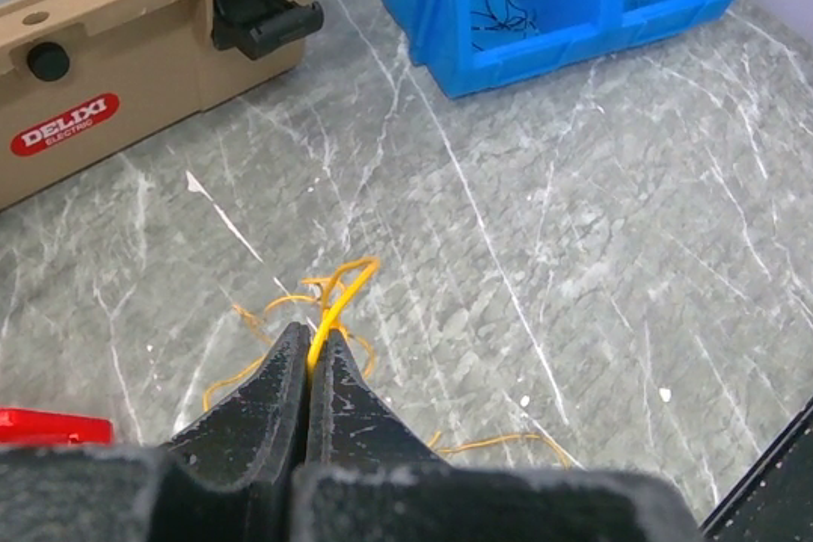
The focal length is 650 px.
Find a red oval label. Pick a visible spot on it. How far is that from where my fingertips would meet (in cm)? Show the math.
Where the fingertips would meet: pixel (318, 340), depth: about 14.9 cm
Red oval label: pixel (82, 117), depth: about 44.9 cm
Ahead = object depth - fingertip depth = 44.9 - 14.9 = 30.0 cm
Right of the fingertips: about -17.6 cm
Down from the fingertips: about -11.9 cm
Straight-line distance = sqrt(ahead^2 + right^2 + down^2) = sqrt(30.0^2 + (-17.6)^2 + (-11.9)^2) = 36.8 cm
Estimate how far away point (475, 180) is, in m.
0.540
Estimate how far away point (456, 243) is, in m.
0.510
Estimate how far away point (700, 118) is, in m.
0.598
